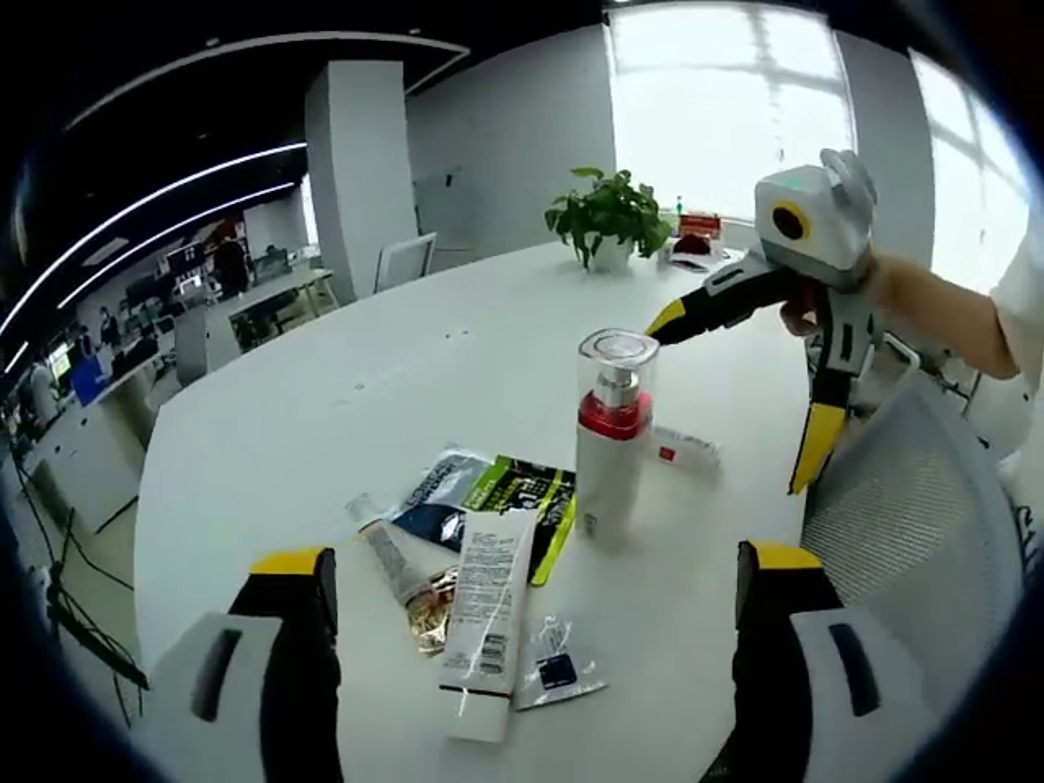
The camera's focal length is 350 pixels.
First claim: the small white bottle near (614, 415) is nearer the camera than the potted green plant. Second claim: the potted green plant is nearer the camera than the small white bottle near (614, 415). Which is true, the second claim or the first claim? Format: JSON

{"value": "the first claim"}

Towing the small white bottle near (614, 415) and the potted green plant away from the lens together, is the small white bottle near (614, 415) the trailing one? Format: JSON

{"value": "yes"}

